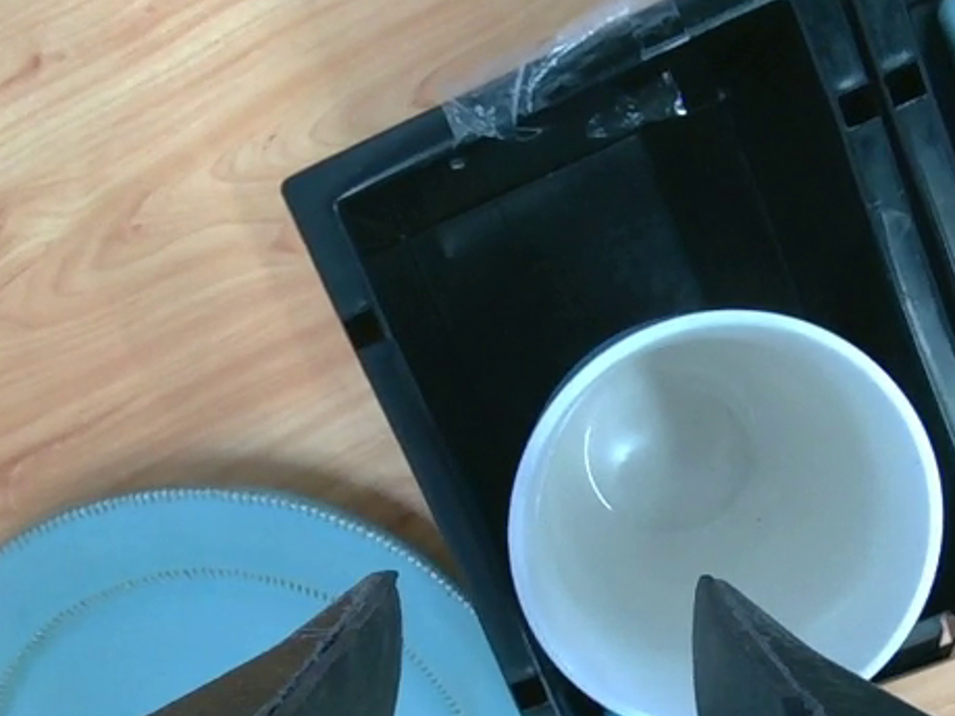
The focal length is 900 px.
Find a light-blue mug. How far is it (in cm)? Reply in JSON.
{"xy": [729, 461], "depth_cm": 26.1}
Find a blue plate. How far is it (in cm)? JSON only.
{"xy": [142, 592], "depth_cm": 27.6}
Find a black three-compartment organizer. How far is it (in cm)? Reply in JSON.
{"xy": [735, 159], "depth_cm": 25.4}
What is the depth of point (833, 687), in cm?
9.7
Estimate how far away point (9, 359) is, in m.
0.28
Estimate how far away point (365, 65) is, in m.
0.26
